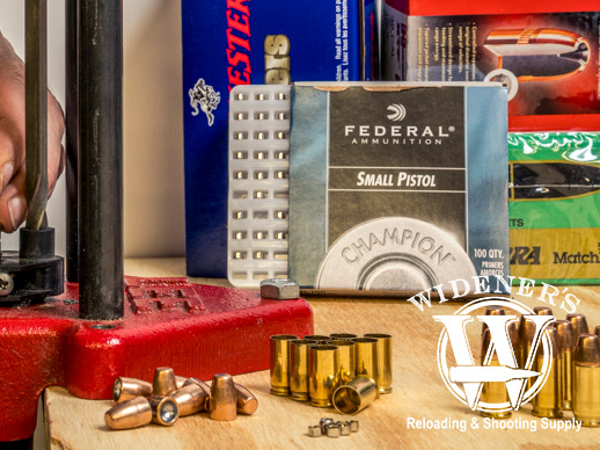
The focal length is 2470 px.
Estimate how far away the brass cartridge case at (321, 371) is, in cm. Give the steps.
Edge pixels: (323, 343), (323, 407)
Physical size ≈ 2.4 cm
Size in pixels = 407 - 343 = 64 px
Depth = focal length × physical size / size in pixels = 2470 × 2.4 / 64 = 92.6 cm
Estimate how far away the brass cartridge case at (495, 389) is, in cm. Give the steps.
Edge pixels: (491, 355), (497, 418)
Physical size ≈ 2.4 cm
Size in pixels = √((497 - 491)² + (418 - 355)²) = 63 px
Depth = focal length × physical size / size in pixels = 2470 × 2.4 / 63 = 94.1 cm
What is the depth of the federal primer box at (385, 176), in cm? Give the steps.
Edge pixels: (289, 189), (508, 189)
Physical size ≈ 9.7 cm
Size in pixels = 508 - 289 = 219 px
Depth = focal length × physical size / size in pixels = 2470 × 9.7 / 219 = 109.4 cm
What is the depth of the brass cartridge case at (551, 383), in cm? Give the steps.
Edge pixels: (550, 323), (553, 418)
Physical size ≈ 3.6 cm
Size in pixels = √((553 - 550)² + (418 - 323)²) = 95 px
Depth = focal length × physical size / size in pixels = 2470 × 3.6 / 95 = 93.6 cm
